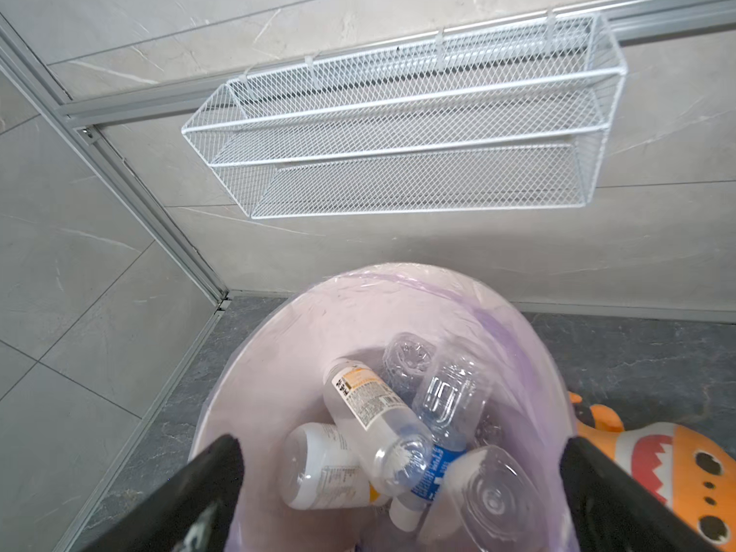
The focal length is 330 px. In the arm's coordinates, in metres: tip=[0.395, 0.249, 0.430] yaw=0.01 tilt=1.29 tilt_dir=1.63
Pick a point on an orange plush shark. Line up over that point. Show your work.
Orange plush shark: at (672, 460)
Spot straight below the gripper: below the picture
Gap right in the picture ≈ 0.227 m
Gap up in the picture ≈ 0.078 m
Picture right, in the arm's axes = (cos(yaw), sin(yaw)) = (cos(0.01), sin(0.01)) = (1.000, 0.010)
Picture up, in the arm's axes = (-sin(yaw), cos(yaw)) = (-0.010, 1.000)
Move = gap right · picture right + gap up · picture up = 0.227 · (1.000, 0.010) + 0.078 · (-0.010, 1.000) = (0.226, 0.080) m
Goal = tip + move = (0.395, 0.249) + (0.226, 0.080) = (0.621, 0.329) m
Length of the move = √(0.226² + 0.080²) = 0.240 m
Lined up before the move (within 0.02 m)? 0.240 ≥ 0.02, so no
